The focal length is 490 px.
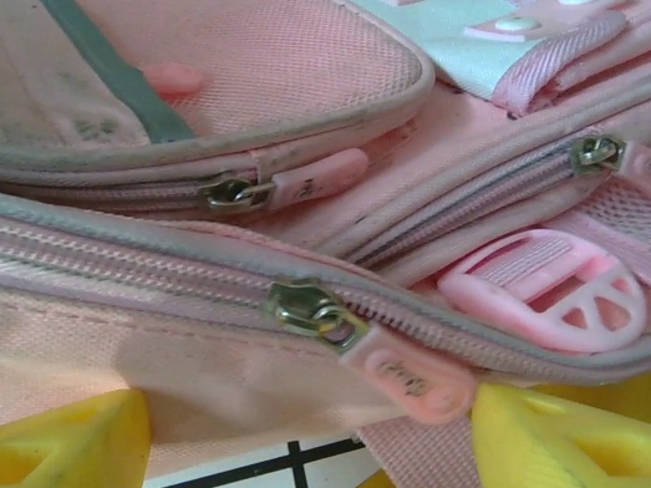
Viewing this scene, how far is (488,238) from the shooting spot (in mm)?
115

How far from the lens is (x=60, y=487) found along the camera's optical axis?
60 mm

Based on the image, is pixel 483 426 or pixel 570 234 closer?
pixel 483 426

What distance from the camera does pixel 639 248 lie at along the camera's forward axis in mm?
120

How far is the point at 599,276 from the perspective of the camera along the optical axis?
0.108 meters

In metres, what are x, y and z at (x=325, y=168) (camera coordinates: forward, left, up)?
(0.117, 0.000, 0.018)

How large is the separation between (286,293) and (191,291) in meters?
0.015

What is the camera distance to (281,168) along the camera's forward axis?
11.2 cm

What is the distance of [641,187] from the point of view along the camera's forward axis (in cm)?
12.7

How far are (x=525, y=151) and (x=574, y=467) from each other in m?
0.080

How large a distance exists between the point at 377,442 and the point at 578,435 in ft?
0.126

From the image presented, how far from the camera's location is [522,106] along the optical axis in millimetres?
143

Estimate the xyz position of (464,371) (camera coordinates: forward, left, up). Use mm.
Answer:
(91, -25, -23)

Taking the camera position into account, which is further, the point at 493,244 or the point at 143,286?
the point at 493,244

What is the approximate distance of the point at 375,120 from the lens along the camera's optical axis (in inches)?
5.03

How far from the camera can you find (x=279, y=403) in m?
0.092

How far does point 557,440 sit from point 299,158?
75mm

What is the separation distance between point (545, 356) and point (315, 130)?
0.069m

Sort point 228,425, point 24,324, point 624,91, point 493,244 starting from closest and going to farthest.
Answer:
point 24,324 < point 228,425 < point 493,244 < point 624,91

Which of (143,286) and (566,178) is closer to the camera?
(143,286)

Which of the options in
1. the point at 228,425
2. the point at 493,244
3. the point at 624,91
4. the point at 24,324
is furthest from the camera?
the point at 624,91

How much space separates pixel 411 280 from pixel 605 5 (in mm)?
139

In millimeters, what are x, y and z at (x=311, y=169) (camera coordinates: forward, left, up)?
(116, 3, 18)
